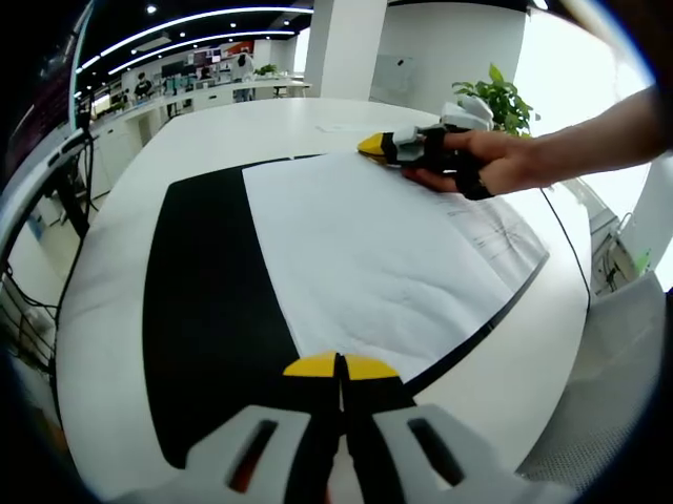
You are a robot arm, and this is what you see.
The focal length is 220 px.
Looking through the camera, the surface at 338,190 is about 24.2 centimetres away.
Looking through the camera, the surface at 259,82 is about 190.0 centimetres away.
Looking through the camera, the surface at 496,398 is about 10.2 centimetres away.
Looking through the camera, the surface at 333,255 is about 17.5 centimetres away.
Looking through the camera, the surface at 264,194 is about 22.6 centimetres away.
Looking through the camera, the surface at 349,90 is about 229.7 centimetres away.
